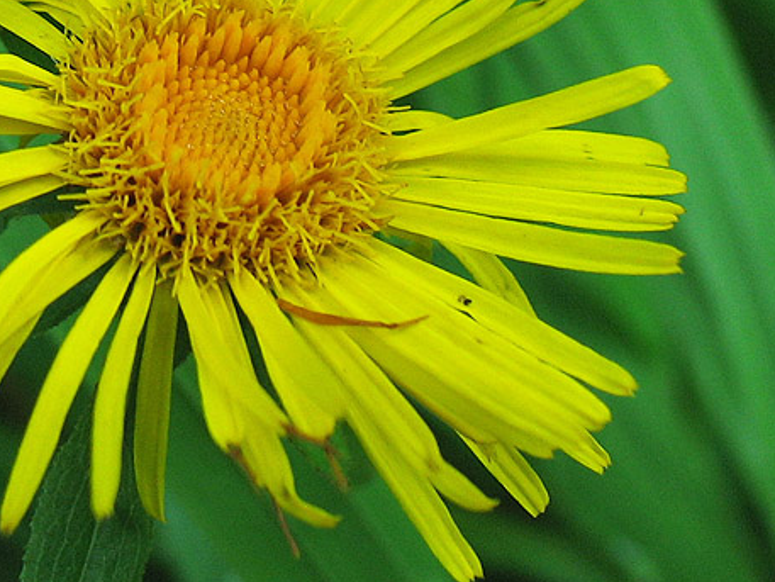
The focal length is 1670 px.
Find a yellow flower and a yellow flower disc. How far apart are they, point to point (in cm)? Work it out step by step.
Yellow flower: at (250, 165), depth ≈ 7.5 cm
Yellow flower disc: at (224, 131), depth ≈ 7.5 cm
Gap in the image plane ≈ 0.2 cm
Depth gap = 7.5 - 7.5 = 0.0 cm
Distance = √(gap in the image plane² + depth gap²) = √(0.2² + 0.0²) = 0.2 cm
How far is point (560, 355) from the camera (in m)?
0.068
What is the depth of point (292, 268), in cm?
7.2
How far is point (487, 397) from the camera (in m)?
0.065
